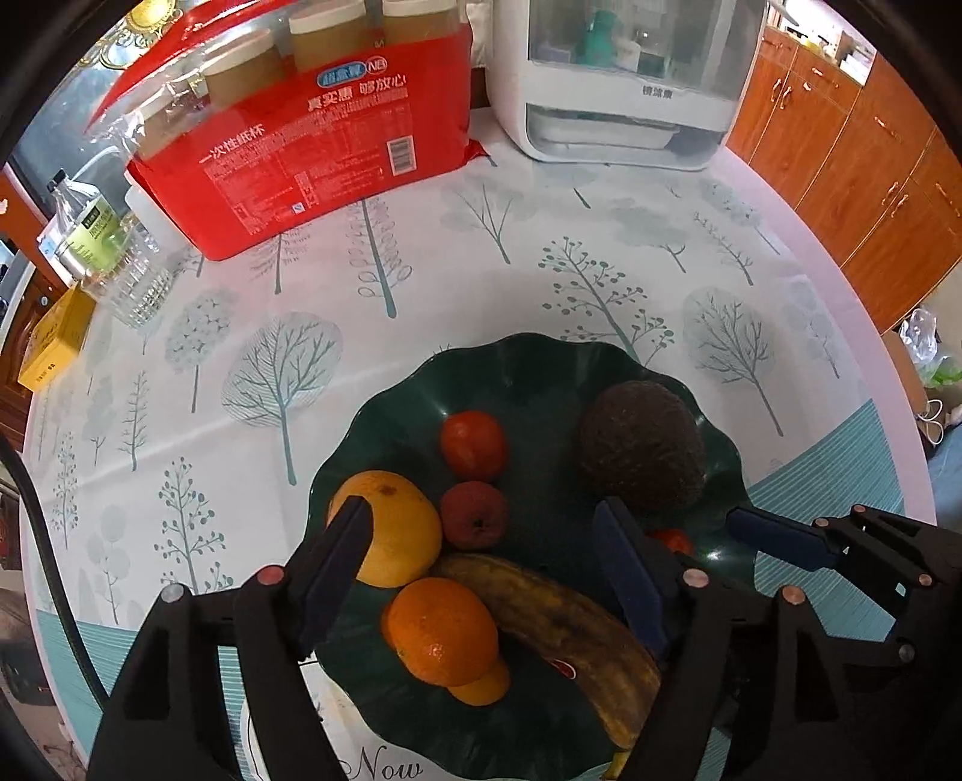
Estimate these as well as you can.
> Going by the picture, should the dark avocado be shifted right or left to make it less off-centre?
left
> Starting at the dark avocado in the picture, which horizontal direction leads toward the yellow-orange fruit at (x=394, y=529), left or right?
left
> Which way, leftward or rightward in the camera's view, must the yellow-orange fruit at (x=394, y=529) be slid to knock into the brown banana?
rightward
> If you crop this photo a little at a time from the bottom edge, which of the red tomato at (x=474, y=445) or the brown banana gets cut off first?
the brown banana
